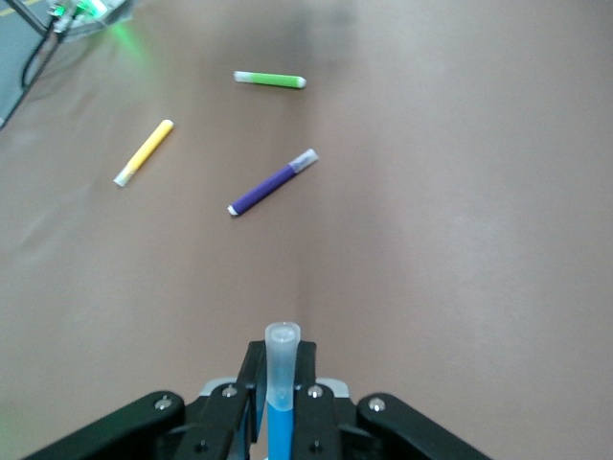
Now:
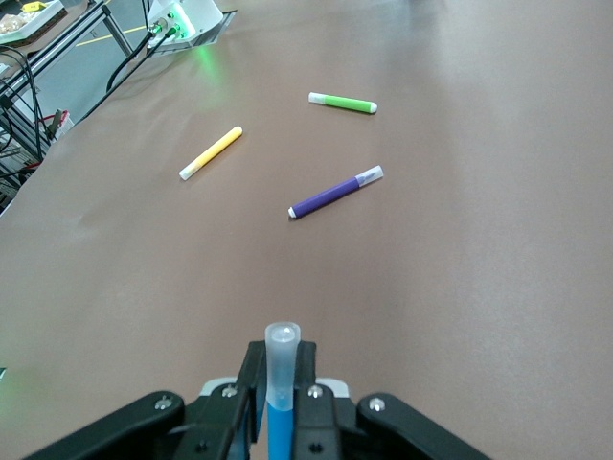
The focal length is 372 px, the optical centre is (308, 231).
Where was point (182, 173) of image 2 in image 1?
[118, 180]
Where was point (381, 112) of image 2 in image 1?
[310, 86]
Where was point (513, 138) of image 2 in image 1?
[439, 102]
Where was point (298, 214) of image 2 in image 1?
[239, 211]
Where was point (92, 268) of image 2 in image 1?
[44, 295]
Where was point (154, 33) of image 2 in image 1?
[58, 15]
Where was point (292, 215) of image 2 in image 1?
[233, 212]
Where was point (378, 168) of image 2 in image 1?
[311, 151]
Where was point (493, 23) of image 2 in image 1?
out of view
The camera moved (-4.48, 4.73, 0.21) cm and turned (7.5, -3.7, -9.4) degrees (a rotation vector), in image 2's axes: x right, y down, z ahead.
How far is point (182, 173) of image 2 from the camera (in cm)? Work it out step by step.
In image 1: (118, 180)
Lens distortion: small
Without the rotation = (118, 180) rotated by (-7.5, 3.7, 9.4) degrees = (156, 203)
Disparity in y = 203 - 173 = 30 px
Pixels from centre = 203 - 231 = -28 px
Depth = (focal length × move down - pixels from centre × move ahead) / disparity = (372 × 4.73 - (-28) × 0.21) / 30 = (1759.56 - (-5.88)) / 30 = 1765.44 / 30 = 58.8 cm
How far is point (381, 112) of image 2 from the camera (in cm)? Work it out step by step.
In image 1: (310, 86)
Lens distortion: small
Without the rotation = (310, 86) rotated by (-7.5, 3.7, 9.4) degrees = (352, 143)
Disparity in y = 143 - 112 = 31 px
Pixels from centre = 143 - 231 = -88 px
Depth = (focal length × move down - pixels from centre × move ahead) / disparity = (372 × 4.73 - (-88) × 0.21) / 31 = (1759.56 - (-18.48)) / 31 = 1778.04 / 31 = 57.4 cm
